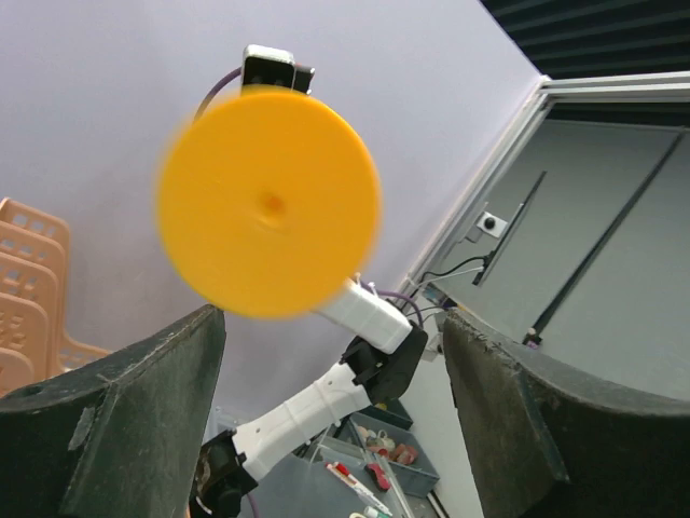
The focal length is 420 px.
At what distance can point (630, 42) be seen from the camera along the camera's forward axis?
241.0cm

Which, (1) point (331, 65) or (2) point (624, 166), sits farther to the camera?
(2) point (624, 166)

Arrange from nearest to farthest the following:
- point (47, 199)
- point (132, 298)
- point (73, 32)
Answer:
point (73, 32)
point (47, 199)
point (132, 298)

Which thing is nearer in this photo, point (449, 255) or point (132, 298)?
point (132, 298)

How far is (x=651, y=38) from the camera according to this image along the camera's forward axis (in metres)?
2.30

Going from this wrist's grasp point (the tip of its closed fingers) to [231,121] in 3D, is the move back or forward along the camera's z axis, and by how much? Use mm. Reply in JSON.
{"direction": "back", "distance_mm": 21}

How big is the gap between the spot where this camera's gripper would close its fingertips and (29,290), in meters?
0.47

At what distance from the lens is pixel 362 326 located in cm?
49.1

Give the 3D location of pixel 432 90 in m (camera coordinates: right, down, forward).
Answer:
(0.178, -0.319, 0.782)

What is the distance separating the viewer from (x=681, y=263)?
7.929ft

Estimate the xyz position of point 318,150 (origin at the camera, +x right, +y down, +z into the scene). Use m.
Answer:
(-0.006, -0.035, 0.132)

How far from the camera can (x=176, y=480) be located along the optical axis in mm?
106

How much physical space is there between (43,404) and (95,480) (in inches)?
0.68

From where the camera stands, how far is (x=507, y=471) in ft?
0.30

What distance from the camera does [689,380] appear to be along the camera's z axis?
2154 millimetres

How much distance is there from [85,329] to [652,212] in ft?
10.40

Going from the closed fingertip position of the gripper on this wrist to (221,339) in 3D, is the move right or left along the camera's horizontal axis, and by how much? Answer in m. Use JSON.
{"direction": "left", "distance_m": 0.038}

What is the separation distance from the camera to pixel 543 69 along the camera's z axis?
318.6 centimetres

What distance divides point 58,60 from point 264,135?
64.6cm

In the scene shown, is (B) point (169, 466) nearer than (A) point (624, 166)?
Yes

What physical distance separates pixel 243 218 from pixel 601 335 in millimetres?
3007

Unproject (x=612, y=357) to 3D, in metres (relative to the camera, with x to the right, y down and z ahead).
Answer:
(1.639, 0.569, 2.485)

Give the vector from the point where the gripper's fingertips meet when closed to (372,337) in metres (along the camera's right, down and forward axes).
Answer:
(0.043, 0.069, 0.346)

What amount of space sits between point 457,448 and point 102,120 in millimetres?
2833

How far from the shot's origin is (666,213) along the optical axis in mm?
2609

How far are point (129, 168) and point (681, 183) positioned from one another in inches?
125.49

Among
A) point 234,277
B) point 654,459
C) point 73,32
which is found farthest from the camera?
point 73,32
